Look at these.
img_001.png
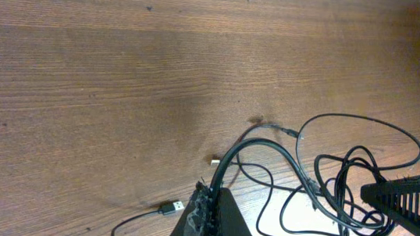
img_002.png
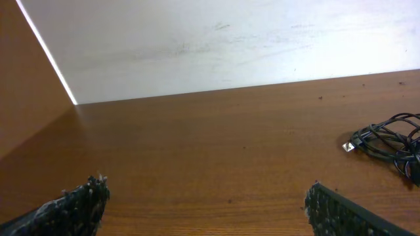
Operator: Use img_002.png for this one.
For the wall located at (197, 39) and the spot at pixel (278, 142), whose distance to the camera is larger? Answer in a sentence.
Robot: Given the wall located at (197, 39) and the spot at pixel (278, 142), the farther one from the lens is the wall located at (197, 39).
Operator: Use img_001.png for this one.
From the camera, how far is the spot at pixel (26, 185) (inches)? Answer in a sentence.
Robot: Measured from the camera, the spot at pixel (26, 185) is 11.4 inches away.
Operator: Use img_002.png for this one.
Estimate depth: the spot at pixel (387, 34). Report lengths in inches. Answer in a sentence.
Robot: The spot at pixel (387, 34) lies at roughly 20.2 inches from the camera.
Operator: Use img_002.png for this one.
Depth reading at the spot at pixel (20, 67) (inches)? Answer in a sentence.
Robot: The image puts the spot at pixel (20, 67) at a depth of 21.4 inches.
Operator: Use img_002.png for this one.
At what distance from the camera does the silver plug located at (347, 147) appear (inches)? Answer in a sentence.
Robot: The z-distance from the camera to the silver plug located at (347, 147) is 13.3 inches.
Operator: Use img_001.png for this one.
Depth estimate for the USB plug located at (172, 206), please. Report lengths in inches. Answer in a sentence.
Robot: The camera is separated from the USB plug located at (172, 206) by 13.9 inches.
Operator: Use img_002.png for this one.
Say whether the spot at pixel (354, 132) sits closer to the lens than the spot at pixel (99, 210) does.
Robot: no
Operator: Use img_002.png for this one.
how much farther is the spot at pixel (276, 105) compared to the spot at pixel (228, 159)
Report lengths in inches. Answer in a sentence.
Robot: Along the optical axis, the spot at pixel (276, 105) lies beyond the spot at pixel (228, 159) by 5.2 inches.
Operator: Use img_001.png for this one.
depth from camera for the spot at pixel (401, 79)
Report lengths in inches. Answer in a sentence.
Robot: The spot at pixel (401, 79) sits 25.8 inches from the camera.
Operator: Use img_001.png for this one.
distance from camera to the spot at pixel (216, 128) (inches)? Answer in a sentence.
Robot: The distance between the lens and the spot at pixel (216, 128) is 15.8 inches.
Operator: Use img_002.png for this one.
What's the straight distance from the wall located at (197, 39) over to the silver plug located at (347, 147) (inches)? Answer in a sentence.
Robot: The Euclidean distance from the wall located at (197, 39) to the silver plug located at (347, 147) measures 17.0 inches.
